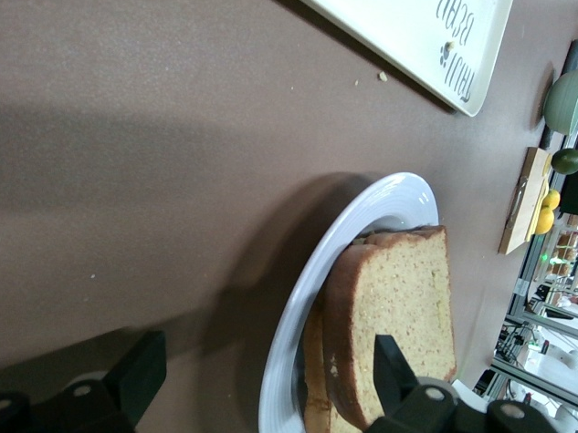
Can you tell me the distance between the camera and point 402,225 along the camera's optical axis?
0.856ft

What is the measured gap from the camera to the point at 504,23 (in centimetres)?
36.2

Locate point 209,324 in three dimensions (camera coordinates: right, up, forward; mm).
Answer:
(-40, -55, 179)

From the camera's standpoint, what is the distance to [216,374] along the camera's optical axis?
0.19 m

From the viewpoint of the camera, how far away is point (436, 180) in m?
0.37

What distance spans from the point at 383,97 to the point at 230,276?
16.4 cm

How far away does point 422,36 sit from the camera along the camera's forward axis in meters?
0.26

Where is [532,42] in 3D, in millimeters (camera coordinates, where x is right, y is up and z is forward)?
(365, 261, 526)

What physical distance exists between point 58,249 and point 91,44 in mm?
67

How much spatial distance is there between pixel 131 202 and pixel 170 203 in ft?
0.05

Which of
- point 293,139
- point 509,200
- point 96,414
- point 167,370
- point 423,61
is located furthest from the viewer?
point 509,200

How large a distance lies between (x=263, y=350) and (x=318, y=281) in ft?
0.22

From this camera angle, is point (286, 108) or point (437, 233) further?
point (437, 233)

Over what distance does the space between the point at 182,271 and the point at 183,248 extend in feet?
0.04

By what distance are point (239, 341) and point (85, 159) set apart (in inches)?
5.02

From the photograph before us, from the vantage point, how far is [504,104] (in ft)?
1.63

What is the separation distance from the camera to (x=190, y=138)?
0.476 ft

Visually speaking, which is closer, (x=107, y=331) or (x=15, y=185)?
(x=15, y=185)

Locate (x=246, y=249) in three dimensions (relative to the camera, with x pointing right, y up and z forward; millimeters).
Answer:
(-22, -17, 185)

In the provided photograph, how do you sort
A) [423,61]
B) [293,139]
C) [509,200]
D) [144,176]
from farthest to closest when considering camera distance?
[509,200] > [423,61] > [293,139] > [144,176]

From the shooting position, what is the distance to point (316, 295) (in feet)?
0.62

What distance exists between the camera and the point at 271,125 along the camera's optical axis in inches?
6.95

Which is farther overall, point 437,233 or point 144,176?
point 437,233
